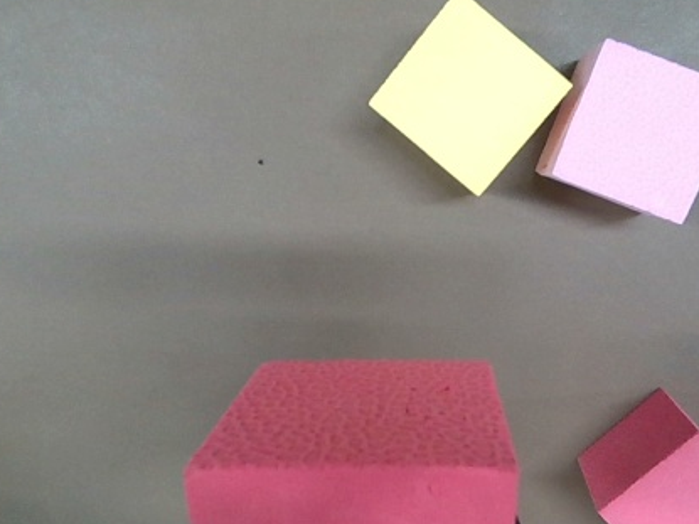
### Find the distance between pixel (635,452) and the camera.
29.9 centimetres

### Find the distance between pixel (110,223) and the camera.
37.2 centimetres

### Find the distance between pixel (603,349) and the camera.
33.1 centimetres

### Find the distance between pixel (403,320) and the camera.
34.9 centimetres

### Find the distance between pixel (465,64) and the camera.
26.9 centimetres

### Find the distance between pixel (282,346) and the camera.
36.4 centimetres

